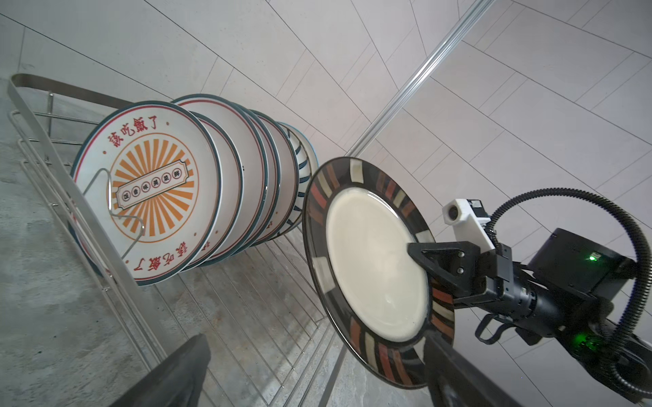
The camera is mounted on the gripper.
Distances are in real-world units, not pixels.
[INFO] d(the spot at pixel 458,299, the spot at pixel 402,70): 734 mm
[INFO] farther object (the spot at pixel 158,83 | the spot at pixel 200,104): the spot at pixel 158,83
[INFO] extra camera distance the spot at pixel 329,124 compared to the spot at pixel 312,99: 107 mm
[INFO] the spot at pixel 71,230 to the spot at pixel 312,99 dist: 584 mm
